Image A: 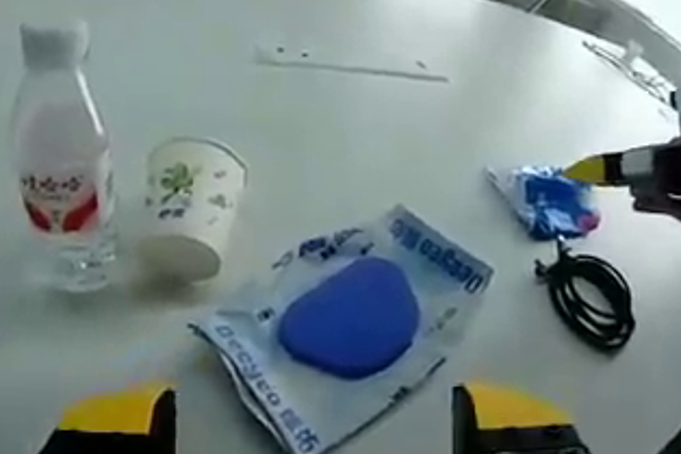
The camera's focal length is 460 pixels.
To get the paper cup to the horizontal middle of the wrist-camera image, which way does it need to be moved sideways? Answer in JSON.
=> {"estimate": "right"}
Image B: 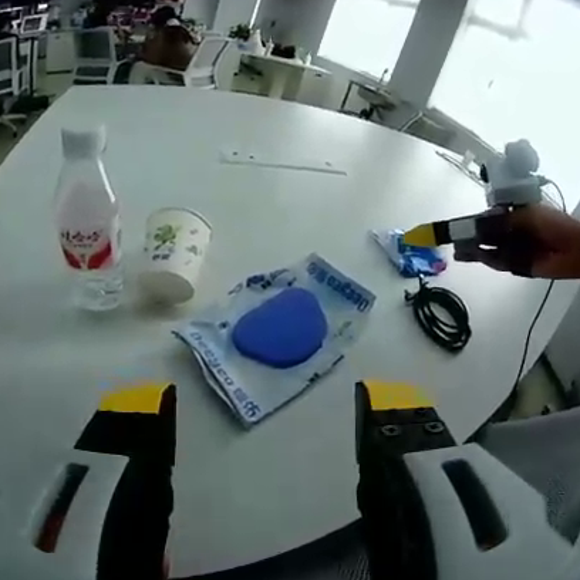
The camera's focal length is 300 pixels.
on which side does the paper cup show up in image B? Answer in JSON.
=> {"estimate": "left"}
